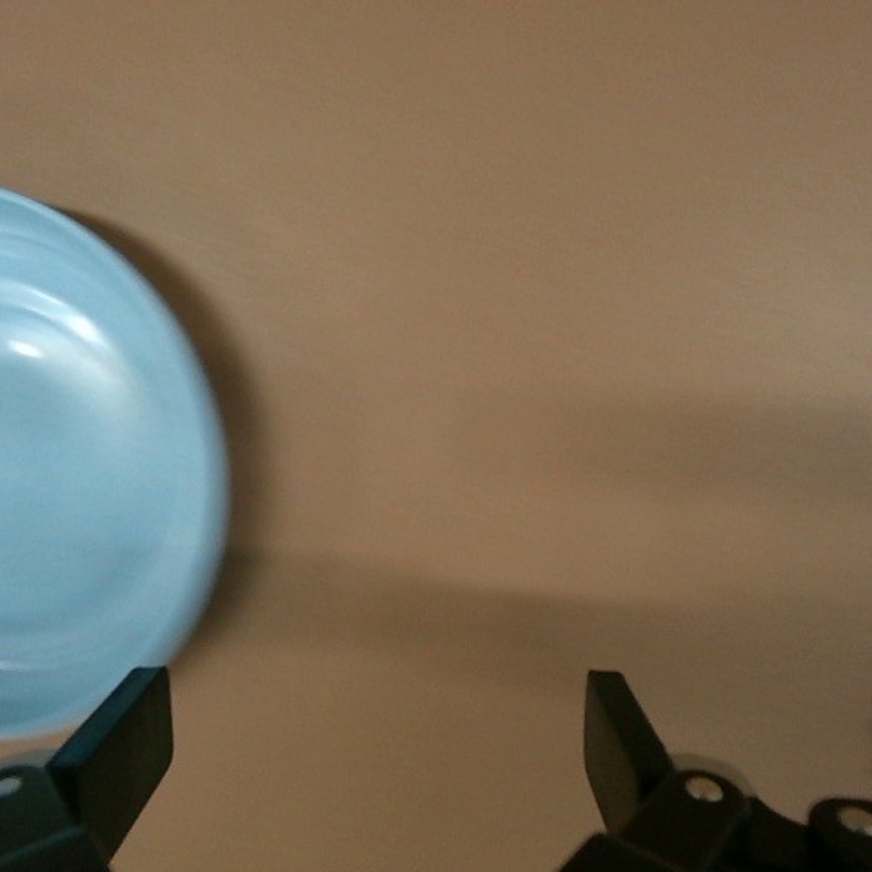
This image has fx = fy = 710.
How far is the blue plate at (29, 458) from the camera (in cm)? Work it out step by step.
Physical size ≈ 18.8 cm
Edge pixels: (30, 200), (30, 733)
Size in pixels = 733 - 200 = 533 px
Distance = focal length × physical size / size in pixels = 710 × 18.8 / 533 = 25.0 cm
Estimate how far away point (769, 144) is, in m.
0.227
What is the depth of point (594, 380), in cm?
24.2
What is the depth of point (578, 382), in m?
0.243
